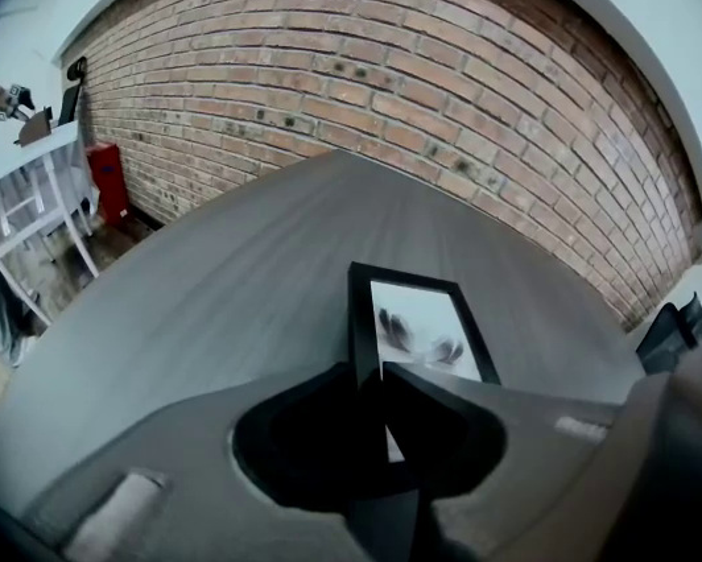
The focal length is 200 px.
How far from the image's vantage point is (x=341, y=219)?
24.0 centimetres

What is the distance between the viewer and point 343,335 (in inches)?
5.47

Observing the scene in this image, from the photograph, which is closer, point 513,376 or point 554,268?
point 513,376

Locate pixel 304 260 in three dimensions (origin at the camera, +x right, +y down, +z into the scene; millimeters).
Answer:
(-42, -18, 178)

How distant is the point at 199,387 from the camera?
92 millimetres

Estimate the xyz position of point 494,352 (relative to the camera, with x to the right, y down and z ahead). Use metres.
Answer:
(0.135, 0.072, 0.160)

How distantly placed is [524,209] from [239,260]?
700 mm

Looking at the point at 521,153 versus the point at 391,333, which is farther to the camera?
the point at 521,153

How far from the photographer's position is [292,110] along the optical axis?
0.454 metres

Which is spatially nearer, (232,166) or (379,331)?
(379,331)

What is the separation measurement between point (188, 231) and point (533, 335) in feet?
1.319

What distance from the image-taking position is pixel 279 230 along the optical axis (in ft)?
0.642

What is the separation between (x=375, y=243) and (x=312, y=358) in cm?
14.8

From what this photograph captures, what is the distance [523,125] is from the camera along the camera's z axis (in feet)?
1.023

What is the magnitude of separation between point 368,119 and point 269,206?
0.421 metres

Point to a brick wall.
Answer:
[388,77]

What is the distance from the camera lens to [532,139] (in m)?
0.322

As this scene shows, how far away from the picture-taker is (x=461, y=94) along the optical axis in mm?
322
